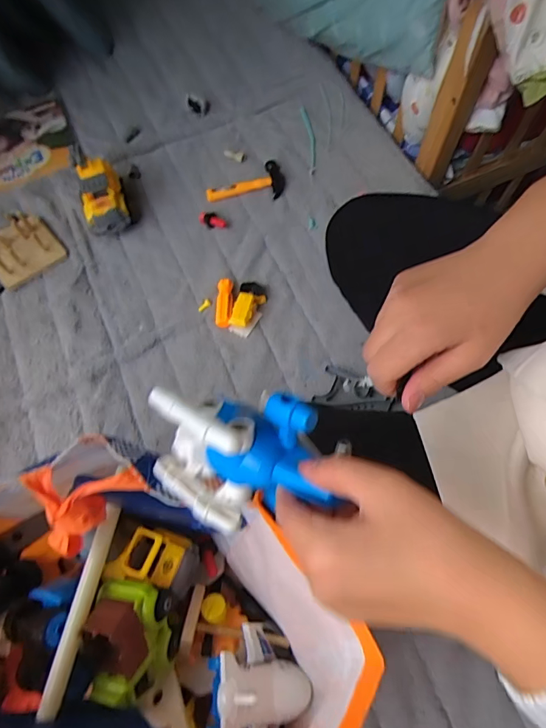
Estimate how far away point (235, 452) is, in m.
0.256
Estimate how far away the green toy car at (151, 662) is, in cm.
41.0
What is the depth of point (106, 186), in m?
0.696
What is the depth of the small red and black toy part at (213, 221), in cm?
75.0
